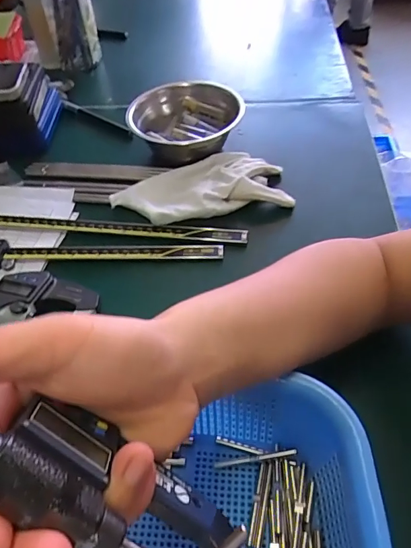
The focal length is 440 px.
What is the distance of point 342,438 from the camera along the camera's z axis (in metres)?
0.234

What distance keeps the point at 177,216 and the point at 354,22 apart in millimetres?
2207

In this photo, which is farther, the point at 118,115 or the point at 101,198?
the point at 118,115

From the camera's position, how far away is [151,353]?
175 millimetres

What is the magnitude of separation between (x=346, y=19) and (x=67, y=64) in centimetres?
189.5

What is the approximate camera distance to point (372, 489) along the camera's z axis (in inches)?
8.41

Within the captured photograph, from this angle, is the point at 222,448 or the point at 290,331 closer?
the point at 290,331

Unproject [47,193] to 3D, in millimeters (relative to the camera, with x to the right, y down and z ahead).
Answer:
(-173, -87, 482)

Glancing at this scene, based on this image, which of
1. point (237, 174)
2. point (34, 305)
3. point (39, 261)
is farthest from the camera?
point (237, 174)

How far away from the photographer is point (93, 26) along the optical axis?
64.4 centimetres

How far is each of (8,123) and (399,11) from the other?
2.379 metres

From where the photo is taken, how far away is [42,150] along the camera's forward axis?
528 mm

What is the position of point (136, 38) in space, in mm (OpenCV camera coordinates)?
(-160, -539, 1050)

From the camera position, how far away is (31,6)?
2.039 ft

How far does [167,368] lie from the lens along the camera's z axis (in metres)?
0.179

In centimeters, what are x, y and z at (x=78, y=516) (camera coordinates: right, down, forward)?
(-4.1, 7.8, 13.5)

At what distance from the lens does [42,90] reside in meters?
0.531

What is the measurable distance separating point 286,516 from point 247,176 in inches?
12.29

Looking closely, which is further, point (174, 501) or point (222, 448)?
point (222, 448)

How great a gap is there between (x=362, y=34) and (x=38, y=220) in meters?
2.298

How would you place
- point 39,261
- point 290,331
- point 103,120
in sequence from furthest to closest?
point 103,120, point 39,261, point 290,331

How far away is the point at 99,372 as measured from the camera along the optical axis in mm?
162

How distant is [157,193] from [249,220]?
0.097m
